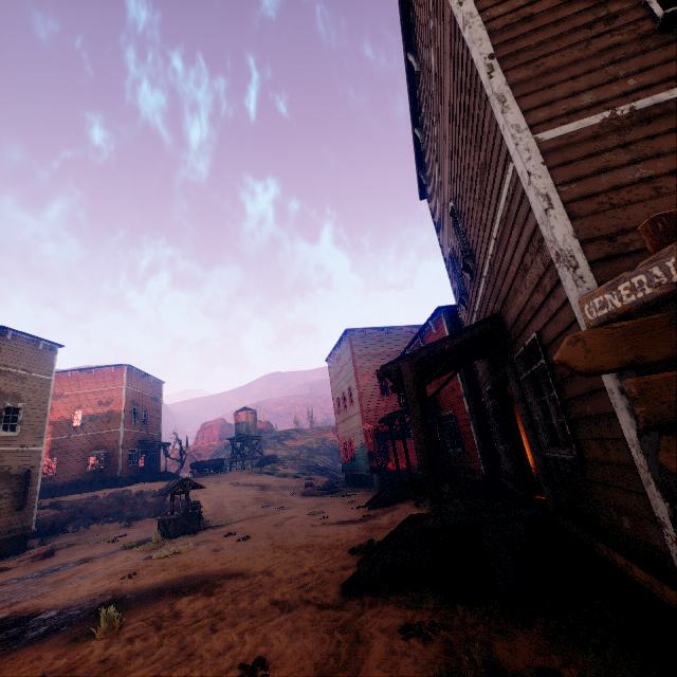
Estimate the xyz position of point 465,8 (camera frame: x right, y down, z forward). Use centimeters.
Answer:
(158, -410, 421)

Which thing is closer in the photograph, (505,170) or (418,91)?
(505,170)

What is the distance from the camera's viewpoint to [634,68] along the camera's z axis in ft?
11.1

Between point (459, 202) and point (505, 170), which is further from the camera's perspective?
point (459, 202)

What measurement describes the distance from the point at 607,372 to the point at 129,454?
3811 cm

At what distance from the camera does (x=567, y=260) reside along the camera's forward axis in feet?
10.0

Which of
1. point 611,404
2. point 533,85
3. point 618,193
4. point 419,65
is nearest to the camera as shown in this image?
point 611,404

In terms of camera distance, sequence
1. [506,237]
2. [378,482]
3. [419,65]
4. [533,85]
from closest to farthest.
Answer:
[533,85] < [506,237] < [419,65] < [378,482]

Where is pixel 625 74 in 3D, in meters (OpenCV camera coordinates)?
(2.88, -2.64, 3.39)

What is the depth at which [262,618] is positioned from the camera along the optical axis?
5.42m

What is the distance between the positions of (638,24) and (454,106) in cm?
256

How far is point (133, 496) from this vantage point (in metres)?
23.9

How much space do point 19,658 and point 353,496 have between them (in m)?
15.4

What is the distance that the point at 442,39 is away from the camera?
17.7 ft

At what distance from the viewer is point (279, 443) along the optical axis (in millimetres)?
50938

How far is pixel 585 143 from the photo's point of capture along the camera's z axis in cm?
333

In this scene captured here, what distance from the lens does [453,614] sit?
15.4 feet

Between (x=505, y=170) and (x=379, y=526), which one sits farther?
(x=379, y=526)

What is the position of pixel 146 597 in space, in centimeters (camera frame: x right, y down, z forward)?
(-418, 563, 737)

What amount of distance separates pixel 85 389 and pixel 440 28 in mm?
38046

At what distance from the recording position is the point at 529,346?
15.4 ft

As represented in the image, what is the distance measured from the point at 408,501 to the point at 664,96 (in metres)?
13.1

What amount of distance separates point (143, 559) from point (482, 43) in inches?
589
